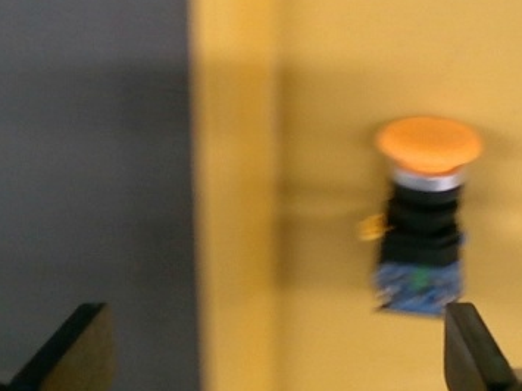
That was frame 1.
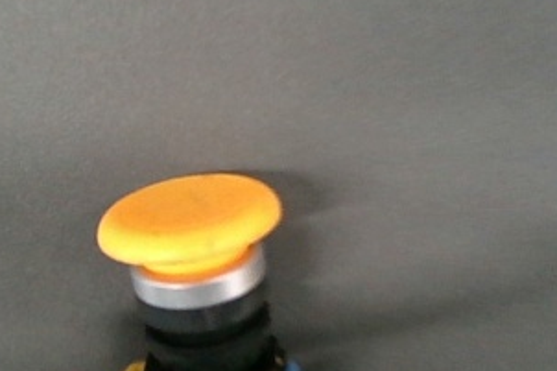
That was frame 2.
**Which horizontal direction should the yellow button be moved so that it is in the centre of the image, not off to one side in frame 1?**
Left

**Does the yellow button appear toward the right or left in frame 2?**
Left

